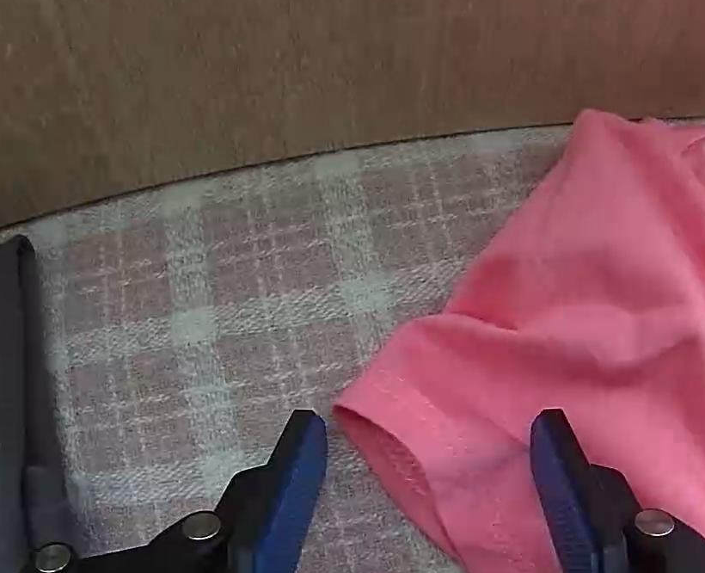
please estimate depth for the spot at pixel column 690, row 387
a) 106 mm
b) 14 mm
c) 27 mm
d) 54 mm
a) 106 mm
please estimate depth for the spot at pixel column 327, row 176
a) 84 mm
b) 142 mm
b) 142 mm
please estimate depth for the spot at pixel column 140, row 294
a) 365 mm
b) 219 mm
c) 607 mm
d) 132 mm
d) 132 mm
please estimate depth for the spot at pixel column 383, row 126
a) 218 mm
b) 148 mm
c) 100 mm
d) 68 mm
b) 148 mm
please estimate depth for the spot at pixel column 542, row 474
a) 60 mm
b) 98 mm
b) 98 mm
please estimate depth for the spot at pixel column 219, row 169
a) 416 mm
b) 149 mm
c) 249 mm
b) 149 mm
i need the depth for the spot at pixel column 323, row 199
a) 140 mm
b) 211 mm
a) 140 mm
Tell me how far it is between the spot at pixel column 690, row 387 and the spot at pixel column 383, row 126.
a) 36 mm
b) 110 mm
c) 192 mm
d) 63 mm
b) 110 mm
